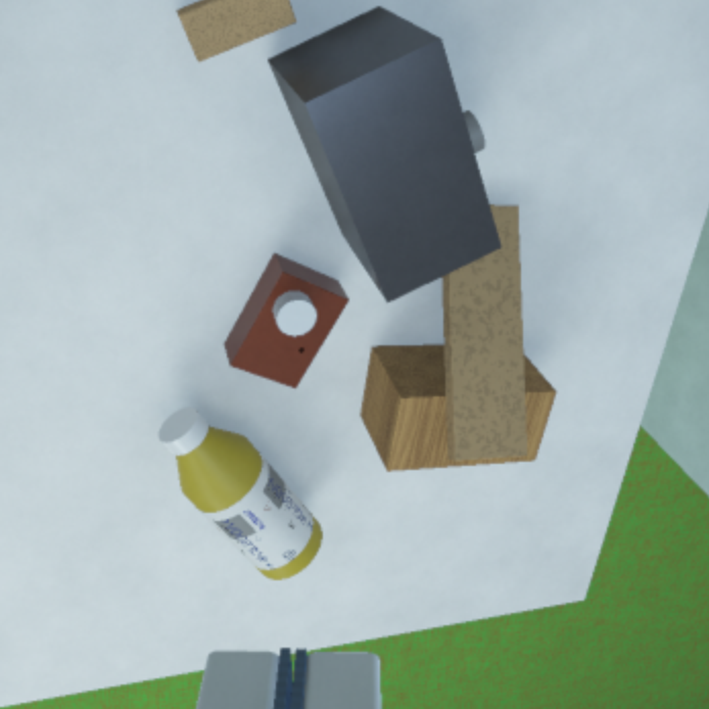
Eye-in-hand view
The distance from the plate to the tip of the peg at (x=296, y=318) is 0.5 in.
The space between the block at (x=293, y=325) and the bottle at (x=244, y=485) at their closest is 1.6 in.
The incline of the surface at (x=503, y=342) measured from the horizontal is 33°.
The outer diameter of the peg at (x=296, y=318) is 1.0 in.
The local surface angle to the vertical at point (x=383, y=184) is 90°.
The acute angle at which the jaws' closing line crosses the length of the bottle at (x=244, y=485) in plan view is 62°.
